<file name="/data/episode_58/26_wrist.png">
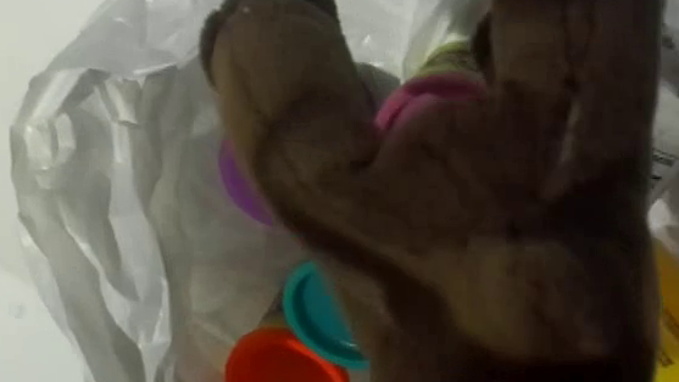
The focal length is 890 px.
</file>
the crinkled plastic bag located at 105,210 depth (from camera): 28.5 cm
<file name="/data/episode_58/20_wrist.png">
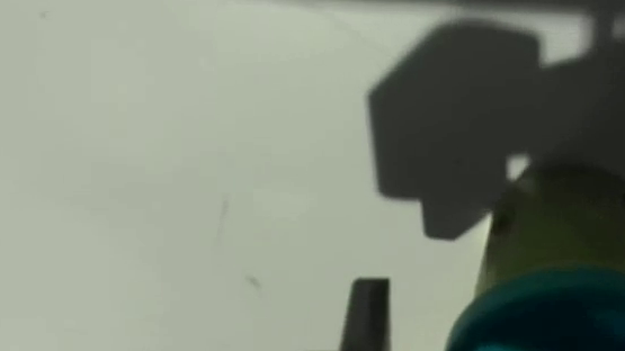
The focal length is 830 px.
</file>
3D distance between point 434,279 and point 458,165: 3.5 cm
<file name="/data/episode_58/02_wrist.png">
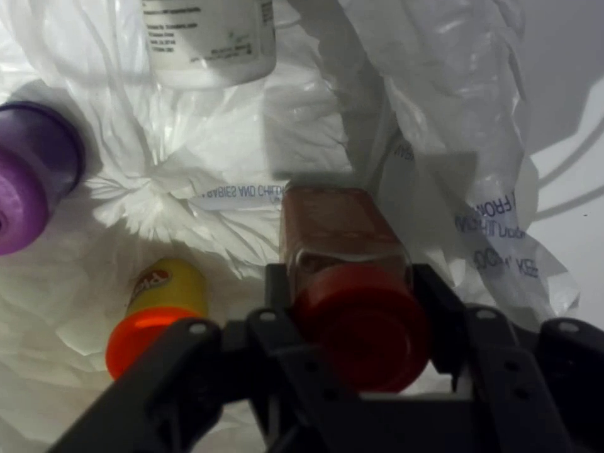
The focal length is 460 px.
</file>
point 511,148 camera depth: 16.8 cm
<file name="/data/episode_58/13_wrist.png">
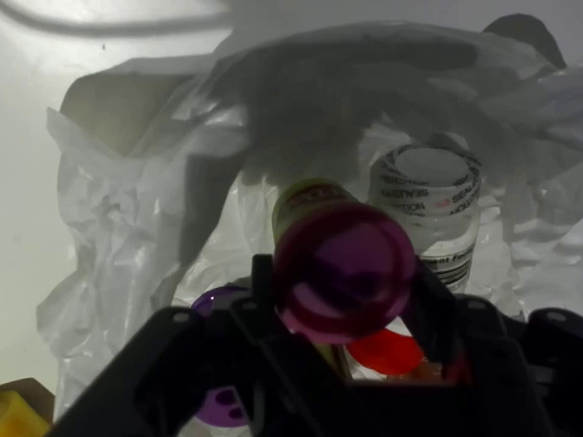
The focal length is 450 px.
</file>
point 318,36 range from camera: 17.7 cm
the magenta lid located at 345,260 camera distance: 14.9 cm
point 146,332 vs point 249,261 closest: point 146,332
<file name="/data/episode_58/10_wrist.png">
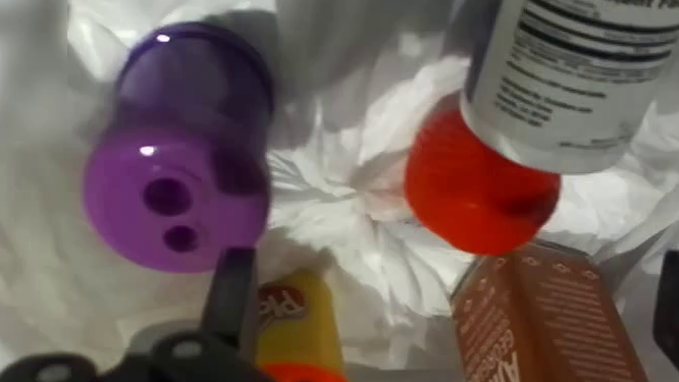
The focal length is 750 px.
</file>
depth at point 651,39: 16.8 cm
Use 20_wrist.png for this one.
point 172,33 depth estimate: 19.1 cm
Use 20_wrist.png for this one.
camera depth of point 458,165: 19.1 cm
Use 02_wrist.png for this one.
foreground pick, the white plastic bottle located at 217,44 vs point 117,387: point 117,387
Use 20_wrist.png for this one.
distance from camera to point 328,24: 18.1 cm
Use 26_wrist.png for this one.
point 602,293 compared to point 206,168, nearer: point 602,293
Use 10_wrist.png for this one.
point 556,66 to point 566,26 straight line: 1.0 cm
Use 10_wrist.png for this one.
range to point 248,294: 13.6 cm
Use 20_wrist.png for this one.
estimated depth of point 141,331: 24.3 cm
